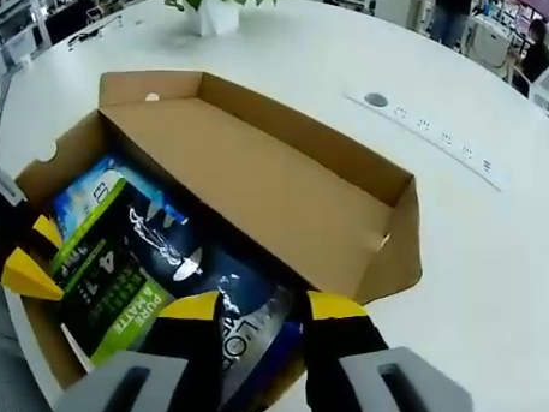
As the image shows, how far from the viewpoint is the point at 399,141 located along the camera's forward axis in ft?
1.008

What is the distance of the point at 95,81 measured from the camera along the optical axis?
17.04 inches

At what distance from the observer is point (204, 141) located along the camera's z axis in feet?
0.717

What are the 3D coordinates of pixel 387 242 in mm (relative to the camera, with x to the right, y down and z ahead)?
(78, 26, 163)

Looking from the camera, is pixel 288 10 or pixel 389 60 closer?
pixel 389 60

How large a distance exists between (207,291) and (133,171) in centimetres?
14.4

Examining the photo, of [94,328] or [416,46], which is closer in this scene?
[94,328]

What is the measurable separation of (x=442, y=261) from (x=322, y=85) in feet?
1.043

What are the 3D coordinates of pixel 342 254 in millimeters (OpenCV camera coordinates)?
(42, 30, 149)

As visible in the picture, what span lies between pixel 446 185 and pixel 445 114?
17.8 cm

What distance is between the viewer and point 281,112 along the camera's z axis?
10.47 inches

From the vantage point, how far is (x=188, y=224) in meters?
0.161

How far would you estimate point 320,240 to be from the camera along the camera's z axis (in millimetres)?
154

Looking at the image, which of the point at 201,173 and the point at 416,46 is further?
the point at 416,46

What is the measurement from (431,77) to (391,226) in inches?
18.20

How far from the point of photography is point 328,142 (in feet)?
0.819

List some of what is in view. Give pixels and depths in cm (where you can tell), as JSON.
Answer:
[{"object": "white table", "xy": [500, 260]}, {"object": "open cardboard shoe box", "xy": [272, 175], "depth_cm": 20.5}, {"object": "socket strip", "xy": [441, 139], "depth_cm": 31.3}, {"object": "blue wet-wipe pack", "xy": [93, 192], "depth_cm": 21.4}]

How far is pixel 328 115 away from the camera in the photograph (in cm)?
33.3
